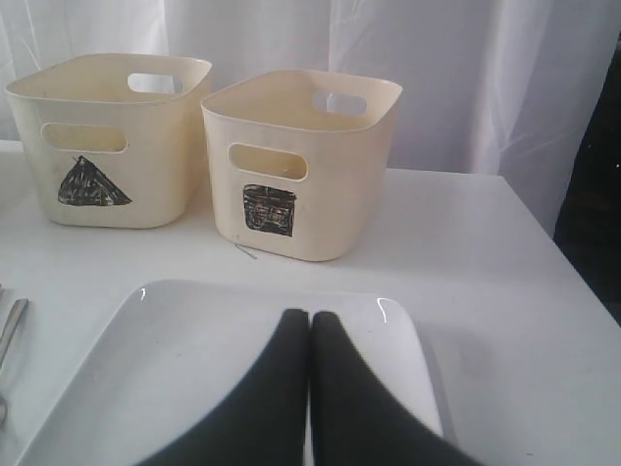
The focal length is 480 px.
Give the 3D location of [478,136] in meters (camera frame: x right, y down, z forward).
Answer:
(0.272, -0.156, 0.783)

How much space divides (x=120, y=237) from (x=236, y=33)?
1.170 ft

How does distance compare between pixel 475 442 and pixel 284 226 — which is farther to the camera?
pixel 284 226

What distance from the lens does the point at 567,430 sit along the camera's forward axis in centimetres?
34.7

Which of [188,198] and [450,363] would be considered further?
[188,198]

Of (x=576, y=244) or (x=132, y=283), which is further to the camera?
(x=576, y=244)

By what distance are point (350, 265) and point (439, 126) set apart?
1.215ft

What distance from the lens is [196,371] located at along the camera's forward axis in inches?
14.78

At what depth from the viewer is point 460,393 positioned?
37.1 centimetres

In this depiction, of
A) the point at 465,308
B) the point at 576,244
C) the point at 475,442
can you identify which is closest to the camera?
the point at 475,442

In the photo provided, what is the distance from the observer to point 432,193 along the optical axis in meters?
0.686

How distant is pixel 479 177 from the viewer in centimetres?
74.2

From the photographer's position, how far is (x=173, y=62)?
2.126 ft

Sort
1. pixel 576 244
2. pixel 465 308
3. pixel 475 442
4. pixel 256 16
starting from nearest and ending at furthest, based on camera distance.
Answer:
pixel 475 442, pixel 465 308, pixel 256 16, pixel 576 244

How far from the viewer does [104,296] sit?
0.456 m

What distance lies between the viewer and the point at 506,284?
498 millimetres

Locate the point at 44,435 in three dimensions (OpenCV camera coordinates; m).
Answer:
(-0.166, 0.126, 0.310)

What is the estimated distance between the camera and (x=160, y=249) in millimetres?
531

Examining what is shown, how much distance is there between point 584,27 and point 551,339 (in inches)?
18.71

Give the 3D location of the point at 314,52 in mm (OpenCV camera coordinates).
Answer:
(6, -272, 720)

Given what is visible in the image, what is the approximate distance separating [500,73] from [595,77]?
13.2 cm

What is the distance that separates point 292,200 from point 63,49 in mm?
503

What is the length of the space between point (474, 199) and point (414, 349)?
0.349 metres
